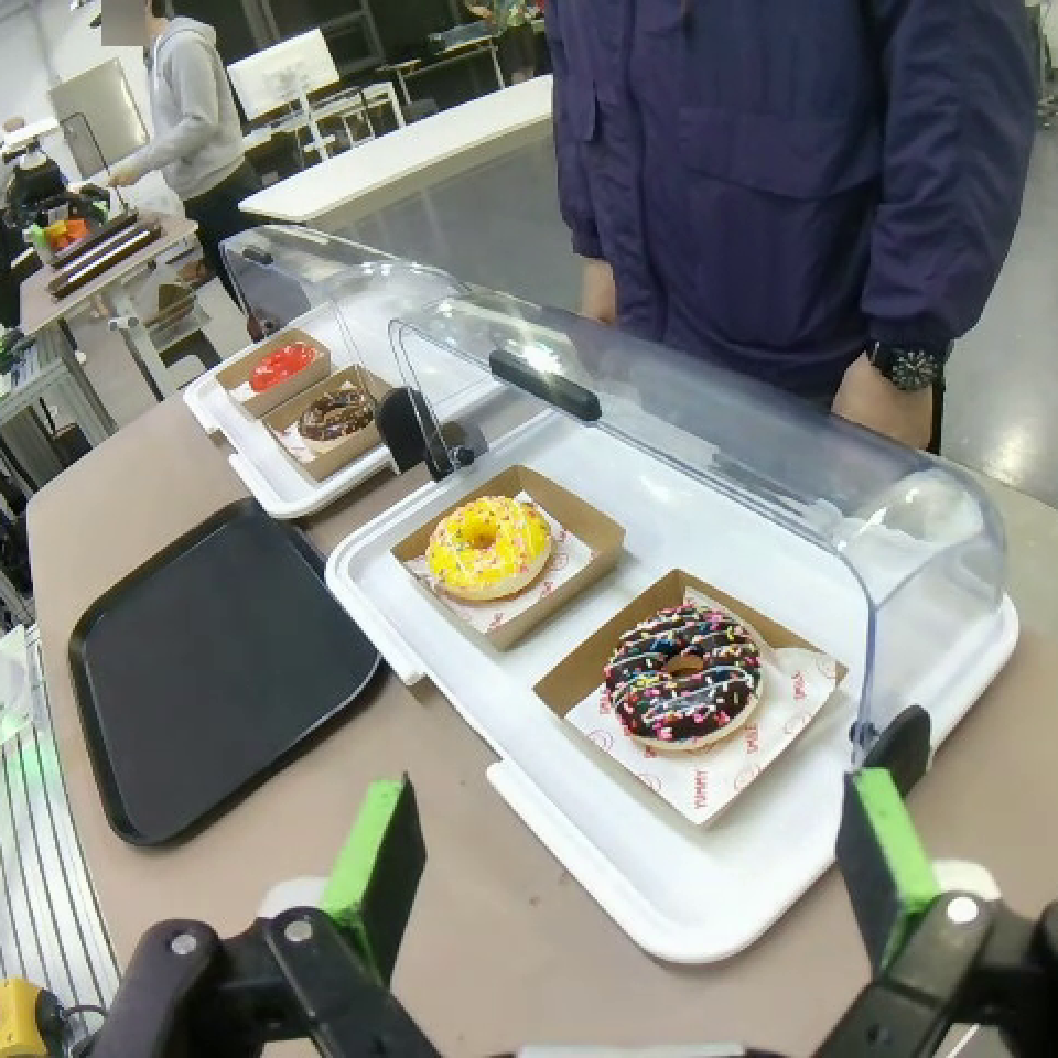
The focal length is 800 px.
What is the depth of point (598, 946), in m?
0.391
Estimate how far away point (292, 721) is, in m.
0.542
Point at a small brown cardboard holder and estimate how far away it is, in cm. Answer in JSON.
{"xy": [501, 622], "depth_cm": 53.5}
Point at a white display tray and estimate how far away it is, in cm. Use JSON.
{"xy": [693, 893], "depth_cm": 39.1}
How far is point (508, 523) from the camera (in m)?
0.569
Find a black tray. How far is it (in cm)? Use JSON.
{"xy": [217, 660], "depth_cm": 62.2}
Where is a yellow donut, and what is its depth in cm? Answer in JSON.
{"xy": [488, 552], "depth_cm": 56.5}
